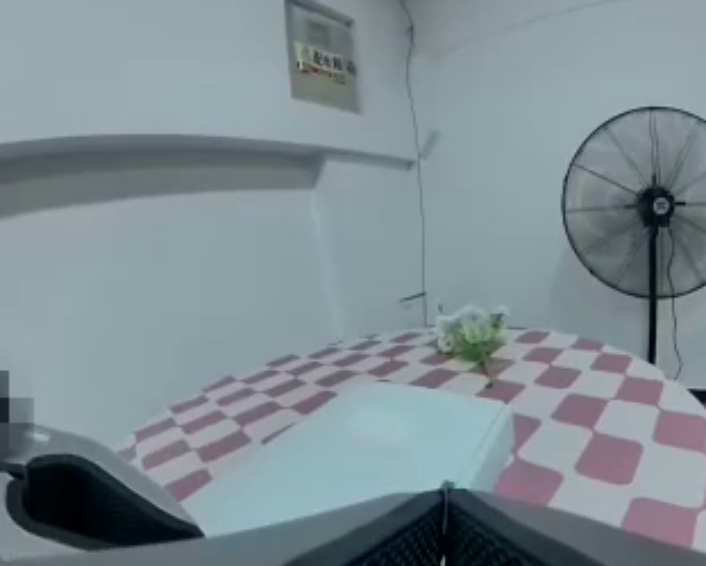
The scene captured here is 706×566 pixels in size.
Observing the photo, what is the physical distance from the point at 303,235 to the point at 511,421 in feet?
4.540

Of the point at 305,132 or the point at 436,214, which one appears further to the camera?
the point at 436,214

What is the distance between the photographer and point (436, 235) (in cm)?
201.7

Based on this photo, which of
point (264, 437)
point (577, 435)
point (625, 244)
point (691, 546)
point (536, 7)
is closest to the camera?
point (691, 546)

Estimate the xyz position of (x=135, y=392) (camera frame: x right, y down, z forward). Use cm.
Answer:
(-73.9, 33.5, 108.2)

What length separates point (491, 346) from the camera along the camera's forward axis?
668 millimetres

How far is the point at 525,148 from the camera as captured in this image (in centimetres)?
157.3

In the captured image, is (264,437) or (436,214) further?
(436,214)

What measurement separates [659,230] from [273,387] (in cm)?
146.7

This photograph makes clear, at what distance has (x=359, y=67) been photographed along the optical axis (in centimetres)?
166.1

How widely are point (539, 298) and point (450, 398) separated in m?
1.537

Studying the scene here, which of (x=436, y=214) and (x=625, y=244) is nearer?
(x=625, y=244)

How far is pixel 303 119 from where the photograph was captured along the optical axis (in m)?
1.427

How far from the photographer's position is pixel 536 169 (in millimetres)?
1552

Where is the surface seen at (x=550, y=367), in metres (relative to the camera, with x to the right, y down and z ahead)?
(0.344, 0.146, 0.525)

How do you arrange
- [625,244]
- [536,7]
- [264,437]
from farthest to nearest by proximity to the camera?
1. [536,7]
2. [625,244]
3. [264,437]

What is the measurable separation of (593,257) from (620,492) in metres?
1.284

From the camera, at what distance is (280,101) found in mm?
1351

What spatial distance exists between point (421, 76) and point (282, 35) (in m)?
0.908

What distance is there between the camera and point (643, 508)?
0.192m

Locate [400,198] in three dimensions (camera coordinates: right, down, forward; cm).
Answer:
(25.4, -47.4, 191.7)

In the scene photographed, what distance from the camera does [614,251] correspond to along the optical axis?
45.39 inches

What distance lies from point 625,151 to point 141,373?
75.87 inches
